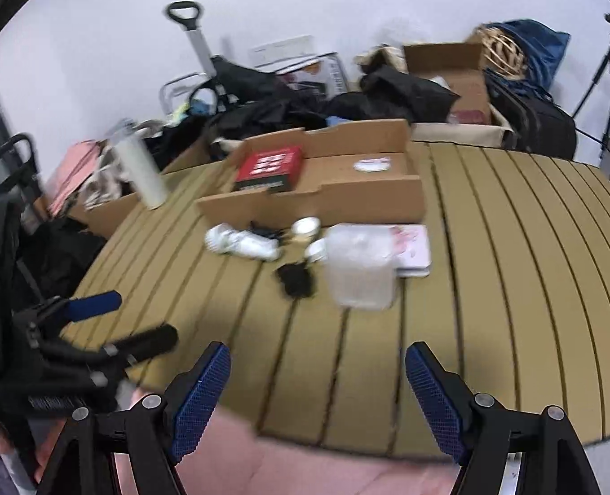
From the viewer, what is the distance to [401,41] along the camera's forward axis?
2.269ft

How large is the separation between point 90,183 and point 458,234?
101.8 cm

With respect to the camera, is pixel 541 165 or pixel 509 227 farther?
pixel 541 165

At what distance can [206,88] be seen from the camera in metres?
0.832

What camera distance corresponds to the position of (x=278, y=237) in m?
0.353

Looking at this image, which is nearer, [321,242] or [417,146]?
[321,242]

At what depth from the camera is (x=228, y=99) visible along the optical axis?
0.803 metres

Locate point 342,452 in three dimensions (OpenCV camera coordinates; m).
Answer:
(0.029, 0.166, 0.179)

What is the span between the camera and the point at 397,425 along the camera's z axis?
0.184 m

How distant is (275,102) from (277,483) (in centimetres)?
76.4

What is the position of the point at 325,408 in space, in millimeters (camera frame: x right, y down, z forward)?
(17, 138, 209)

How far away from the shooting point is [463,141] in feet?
1.591

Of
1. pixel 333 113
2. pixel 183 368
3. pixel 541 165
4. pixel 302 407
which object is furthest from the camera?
pixel 333 113

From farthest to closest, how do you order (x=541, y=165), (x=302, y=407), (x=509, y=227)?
1. (x=541, y=165)
2. (x=509, y=227)
3. (x=302, y=407)

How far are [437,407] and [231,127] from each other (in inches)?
29.73

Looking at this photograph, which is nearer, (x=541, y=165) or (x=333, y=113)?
(x=541, y=165)

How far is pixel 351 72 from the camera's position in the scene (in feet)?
2.780

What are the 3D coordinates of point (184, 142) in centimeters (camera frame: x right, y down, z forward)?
(-38.6, -34.1, 78.6)

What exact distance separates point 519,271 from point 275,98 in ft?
2.578

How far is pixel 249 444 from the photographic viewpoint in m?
0.196

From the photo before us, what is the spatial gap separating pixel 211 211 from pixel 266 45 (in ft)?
2.772

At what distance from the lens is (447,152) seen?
0.448m

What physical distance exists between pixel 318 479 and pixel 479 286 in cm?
24.8
